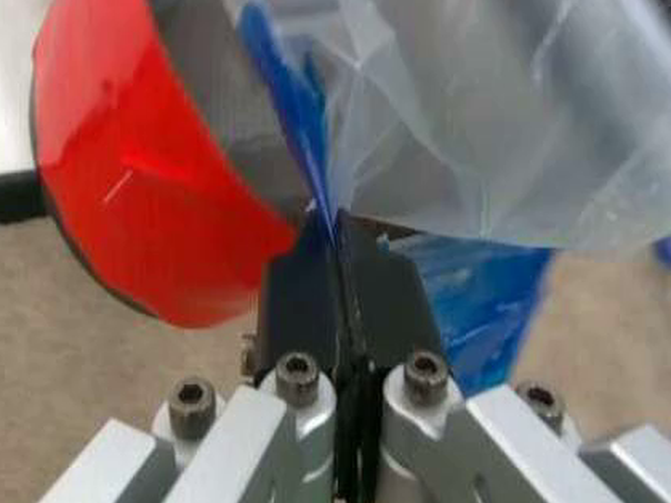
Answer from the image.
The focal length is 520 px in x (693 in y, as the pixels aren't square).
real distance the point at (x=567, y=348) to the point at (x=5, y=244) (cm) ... 74.2
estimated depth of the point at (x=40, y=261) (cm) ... 51.7
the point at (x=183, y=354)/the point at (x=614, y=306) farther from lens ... point at (x=614, y=306)
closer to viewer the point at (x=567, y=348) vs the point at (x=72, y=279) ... point at (x=72, y=279)
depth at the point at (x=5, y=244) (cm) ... 51.1
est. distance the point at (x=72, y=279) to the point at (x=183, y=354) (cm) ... 13.1
